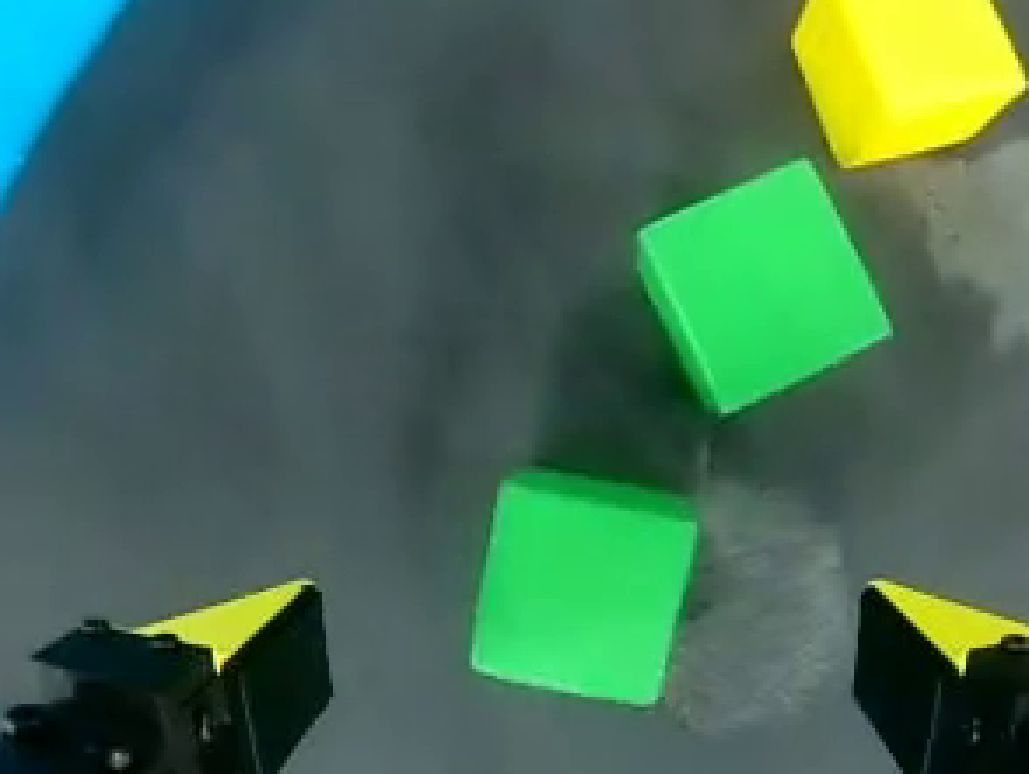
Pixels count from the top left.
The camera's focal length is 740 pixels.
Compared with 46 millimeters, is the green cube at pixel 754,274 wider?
no

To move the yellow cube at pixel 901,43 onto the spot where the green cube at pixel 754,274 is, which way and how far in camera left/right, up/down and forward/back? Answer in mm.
left 26 millimeters, down 38 millimeters and back 2 millimeters

